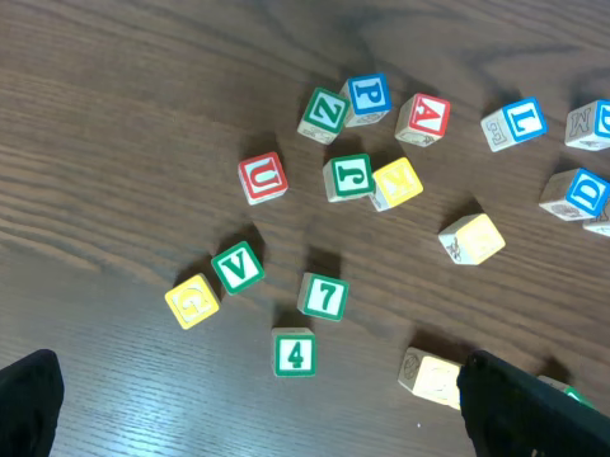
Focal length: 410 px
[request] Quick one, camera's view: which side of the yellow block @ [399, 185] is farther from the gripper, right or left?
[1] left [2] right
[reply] 2
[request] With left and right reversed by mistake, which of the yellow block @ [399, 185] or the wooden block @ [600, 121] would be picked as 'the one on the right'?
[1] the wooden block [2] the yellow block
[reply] 2
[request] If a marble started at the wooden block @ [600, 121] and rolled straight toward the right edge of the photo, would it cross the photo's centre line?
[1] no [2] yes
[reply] 1
